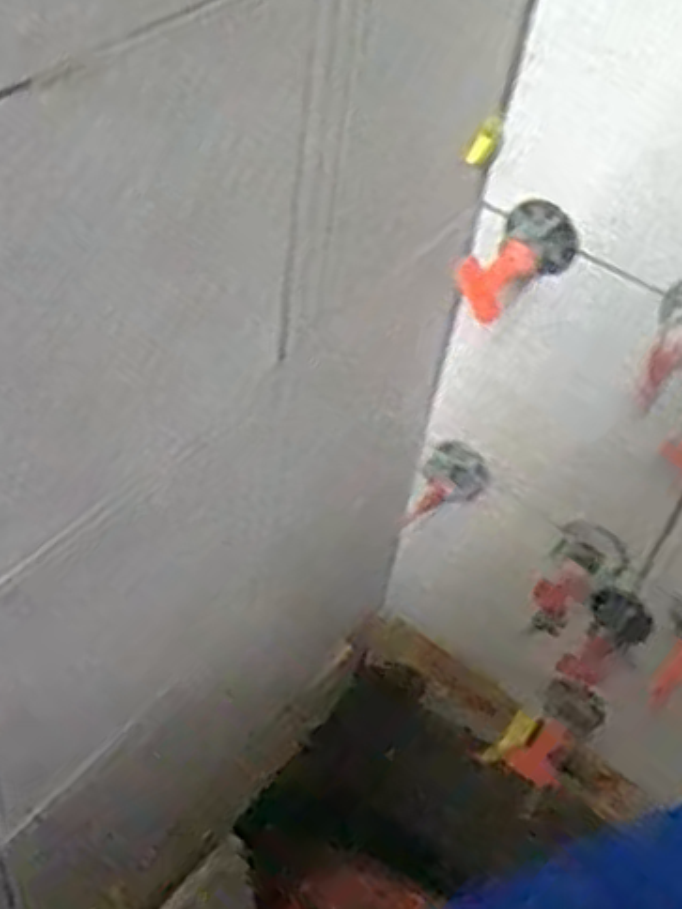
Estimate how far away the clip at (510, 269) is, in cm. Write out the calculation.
Opposite edges: (461, 298), (570, 218)
True size ~ 5.4 cm
Size in the image = sqrt((570 - 461)**2 + (298 - 218)**2) = 135 px
Focal length ~ 1120 px
Distance from the camera = focal length * true size / size in the image = 1120 * 5.4 / 135 = 44.8 cm
